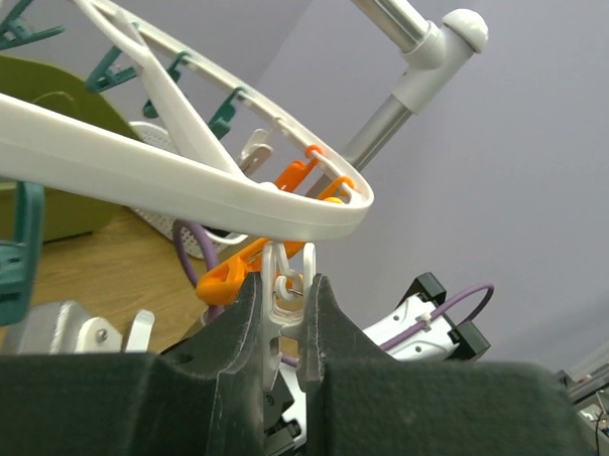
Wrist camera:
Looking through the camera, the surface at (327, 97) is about 0.986 m away.
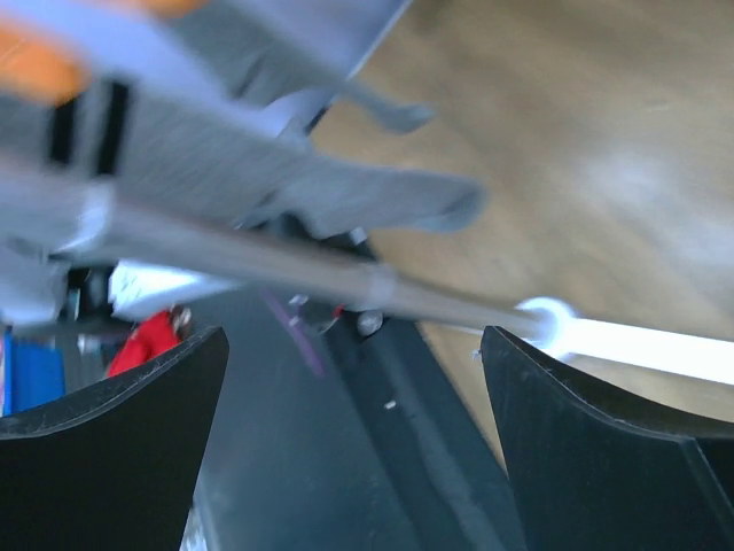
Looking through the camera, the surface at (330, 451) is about 0.554 m away.
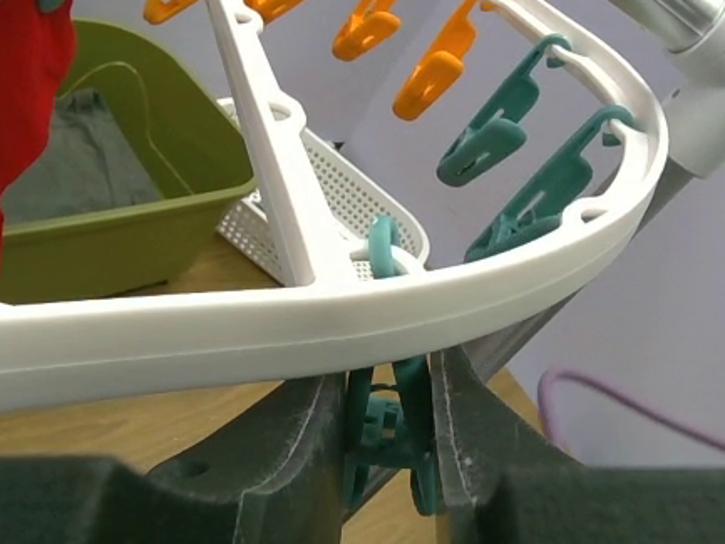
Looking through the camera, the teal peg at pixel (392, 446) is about 0.124 m away.
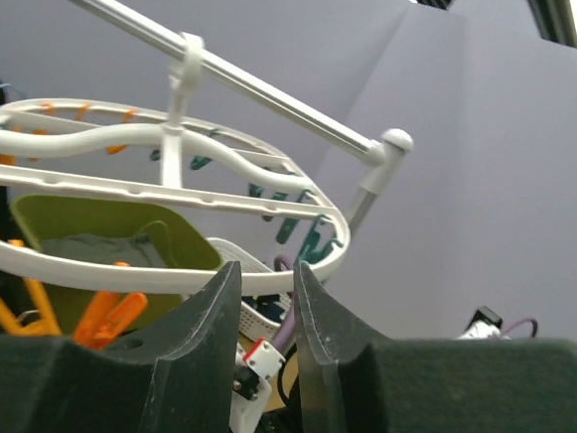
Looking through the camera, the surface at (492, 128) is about 0.959 m away.
